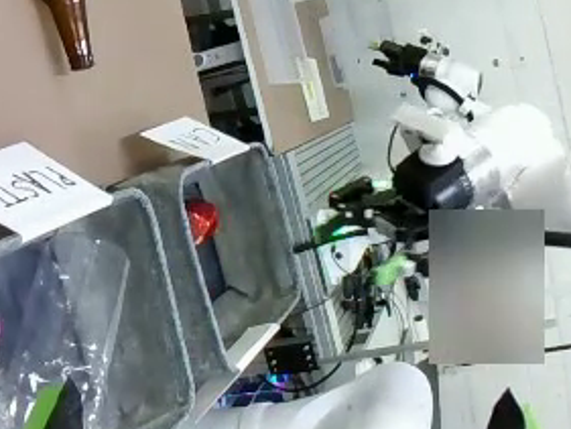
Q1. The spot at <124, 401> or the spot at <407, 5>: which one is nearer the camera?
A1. I'd say the spot at <124, 401>.

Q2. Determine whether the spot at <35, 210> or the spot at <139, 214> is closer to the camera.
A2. That's the spot at <35, 210>.

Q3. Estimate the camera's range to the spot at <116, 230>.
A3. That's 68.1 centimetres.

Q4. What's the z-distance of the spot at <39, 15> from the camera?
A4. Somewhere near 69.8 centimetres.

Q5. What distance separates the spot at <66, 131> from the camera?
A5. Somewhere near 72.4 centimetres.

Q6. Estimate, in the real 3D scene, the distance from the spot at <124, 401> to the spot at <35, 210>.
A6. Around 24.7 centimetres.

